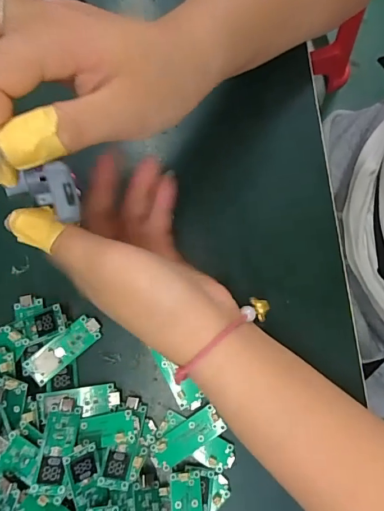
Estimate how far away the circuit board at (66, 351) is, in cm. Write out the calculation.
Edge pixels: (29, 376), (98, 321)
Physical size ~ 5.7 cm
Apparent size = sqrt((98 - 29)**2 + (376 - 321)**2) = 88 px
Focal length ~ 420 px
Distance from the camera = focal length * physical size / apparent size = 420 * 5.7 / 88 = 27.2 cm
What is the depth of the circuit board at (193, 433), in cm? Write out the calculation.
Edge pixels: (152, 461), (218, 415)
Physical size ~ 5.1 cm
Apparent size = sqrt((218 - 152)**2 + (461 - 415)**2) = 80 px
Distance from the camera = focal length * physical size / apparent size = 420 * 5.1 / 80 = 26.8 cm
